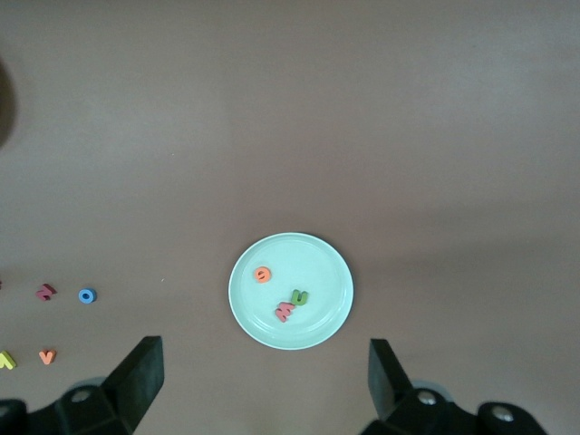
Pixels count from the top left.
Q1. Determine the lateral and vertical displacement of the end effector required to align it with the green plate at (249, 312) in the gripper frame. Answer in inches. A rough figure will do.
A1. 2 in to the left and 6 in down

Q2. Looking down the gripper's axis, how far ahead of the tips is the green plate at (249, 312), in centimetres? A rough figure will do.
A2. around 40 cm

